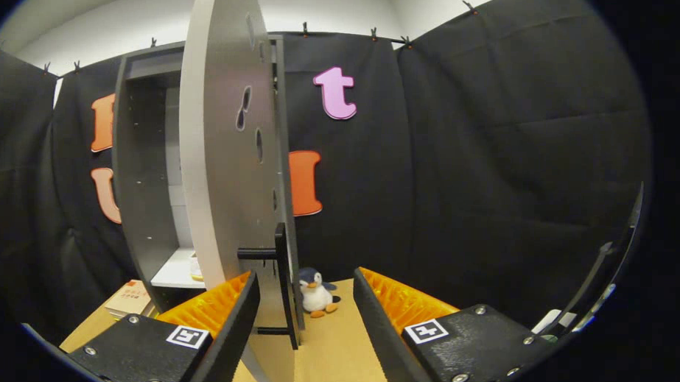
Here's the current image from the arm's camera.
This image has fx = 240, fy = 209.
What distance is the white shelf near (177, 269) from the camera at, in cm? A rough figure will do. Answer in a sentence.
The photo places the white shelf near (177, 269) at a depth of 51cm.
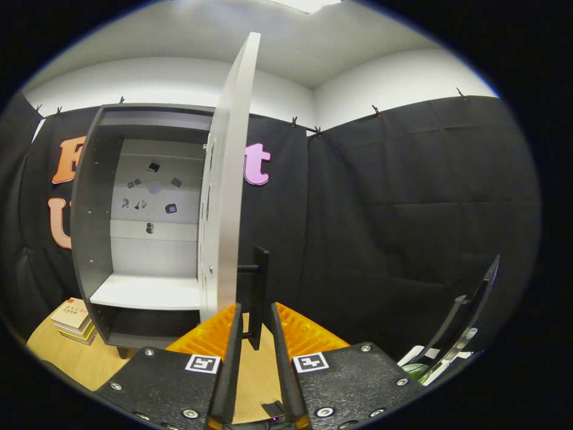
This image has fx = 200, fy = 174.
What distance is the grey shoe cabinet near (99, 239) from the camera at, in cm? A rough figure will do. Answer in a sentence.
The photo places the grey shoe cabinet near (99, 239) at a depth of 41cm.
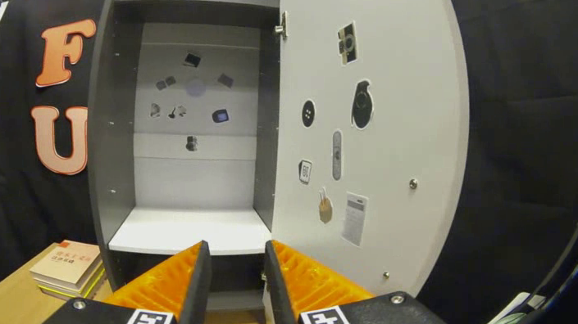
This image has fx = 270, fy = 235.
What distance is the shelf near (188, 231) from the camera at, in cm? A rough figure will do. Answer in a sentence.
The photo places the shelf near (188, 231) at a depth of 58cm.
